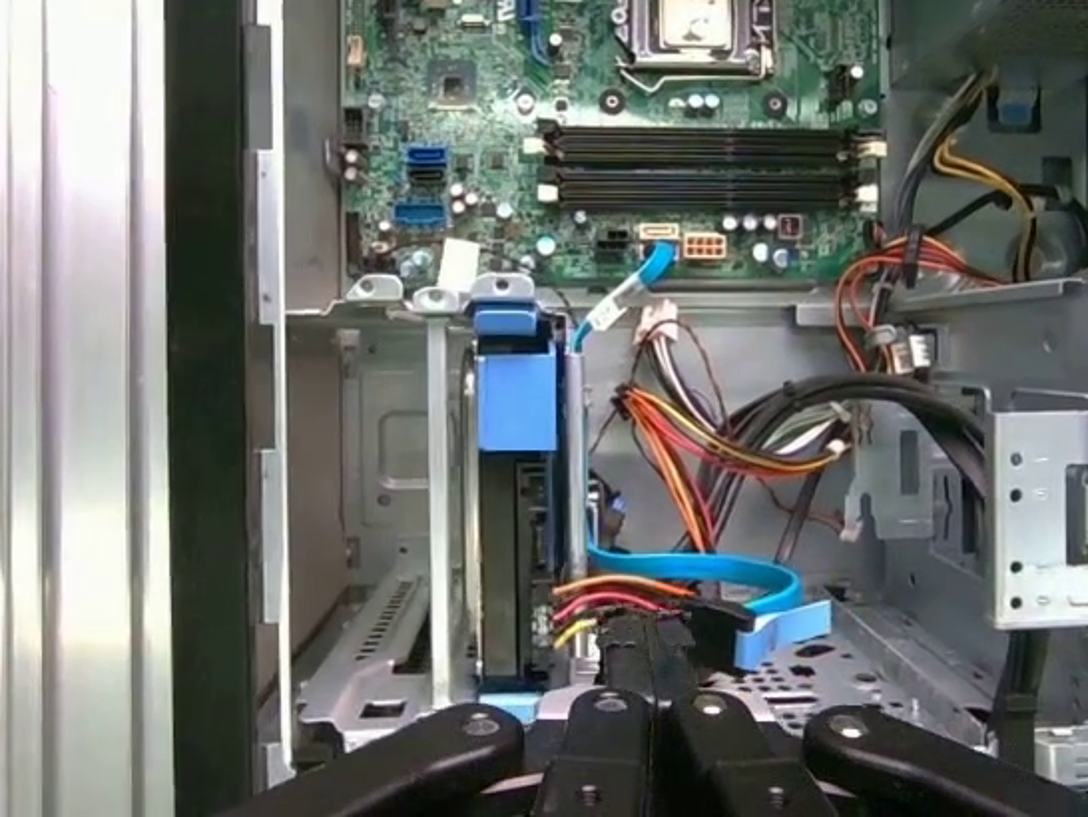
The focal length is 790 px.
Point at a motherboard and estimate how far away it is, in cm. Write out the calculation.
Position in the image: (612, 58)
Opposite edges: (343, 73), (877, 73)
Size in the image = 877 − 343 = 534 px
True size ≈ 24.6 cm
Depth = focal length × true size ÷ size in the image = 790 × 24.6 ÷ 534 = 36.4 cm
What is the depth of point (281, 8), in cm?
20.5
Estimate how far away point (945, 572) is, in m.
0.317
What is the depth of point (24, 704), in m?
0.361
